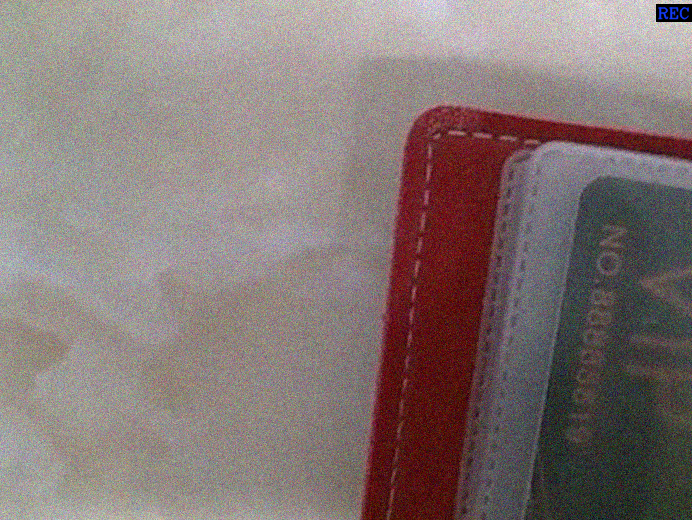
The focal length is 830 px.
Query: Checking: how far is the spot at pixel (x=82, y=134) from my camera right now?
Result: Around 0.118 meters
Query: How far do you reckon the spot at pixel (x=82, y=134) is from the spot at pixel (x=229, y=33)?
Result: Around 0.025 meters
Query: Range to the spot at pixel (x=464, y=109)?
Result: Around 0.110 meters
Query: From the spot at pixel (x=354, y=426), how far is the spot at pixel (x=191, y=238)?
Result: Around 0.035 meters
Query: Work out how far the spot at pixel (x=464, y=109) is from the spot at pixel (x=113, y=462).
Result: Around 0.071 meters
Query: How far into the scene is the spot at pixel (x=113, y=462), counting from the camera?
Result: Around 0.120 meters
